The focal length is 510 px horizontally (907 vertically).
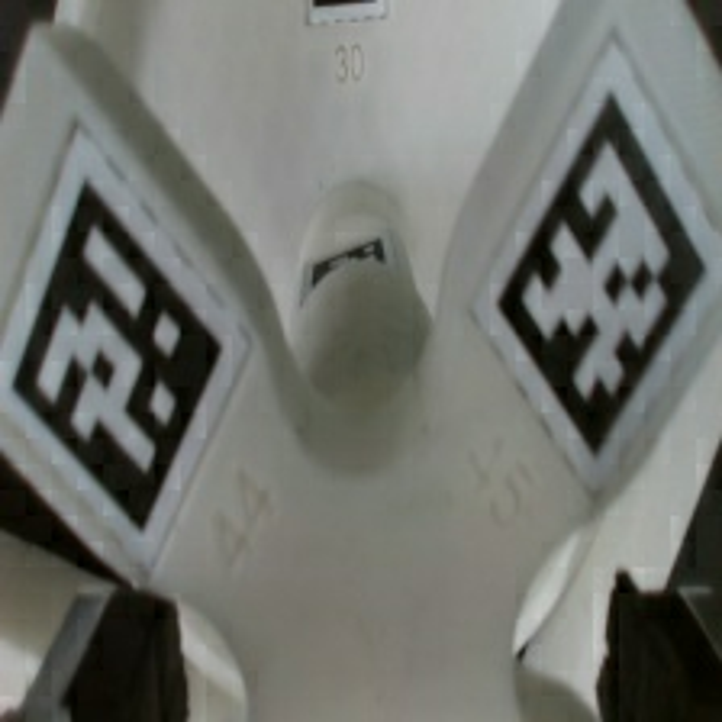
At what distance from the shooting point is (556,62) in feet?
0.207

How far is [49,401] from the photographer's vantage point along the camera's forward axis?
0.223ft

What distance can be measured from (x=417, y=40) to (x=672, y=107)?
0.366 ft

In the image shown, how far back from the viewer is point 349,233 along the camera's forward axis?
0.485 feet

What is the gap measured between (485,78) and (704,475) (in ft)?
0.345

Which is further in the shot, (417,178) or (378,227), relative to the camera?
(417,178)

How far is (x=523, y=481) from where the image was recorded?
0.073 meters

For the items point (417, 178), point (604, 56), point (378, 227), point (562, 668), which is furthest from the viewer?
point (562, 668)

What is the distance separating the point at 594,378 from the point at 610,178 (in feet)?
0.050

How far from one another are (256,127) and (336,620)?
0.378ft

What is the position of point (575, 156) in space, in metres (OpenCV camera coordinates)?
(0.026, -0.014, 0.064)

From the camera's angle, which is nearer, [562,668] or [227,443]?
[227,443]

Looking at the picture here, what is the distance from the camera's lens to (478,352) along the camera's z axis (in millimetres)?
69

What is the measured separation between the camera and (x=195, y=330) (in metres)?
0.067

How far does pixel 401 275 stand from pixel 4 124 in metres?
0.076

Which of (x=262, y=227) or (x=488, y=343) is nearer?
(x=488, y=343)

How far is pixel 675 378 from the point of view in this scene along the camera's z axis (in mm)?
69

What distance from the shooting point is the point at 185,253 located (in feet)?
0.214

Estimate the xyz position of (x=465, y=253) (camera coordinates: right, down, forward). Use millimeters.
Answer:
(13, -8, 68)

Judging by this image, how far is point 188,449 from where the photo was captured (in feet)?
0.232

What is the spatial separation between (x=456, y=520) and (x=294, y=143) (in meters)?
0.115

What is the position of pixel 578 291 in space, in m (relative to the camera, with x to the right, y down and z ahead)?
(0.028, -0.005, 0.067)

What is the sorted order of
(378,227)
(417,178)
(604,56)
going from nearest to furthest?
(604,56)
(378,227)
(417,178)
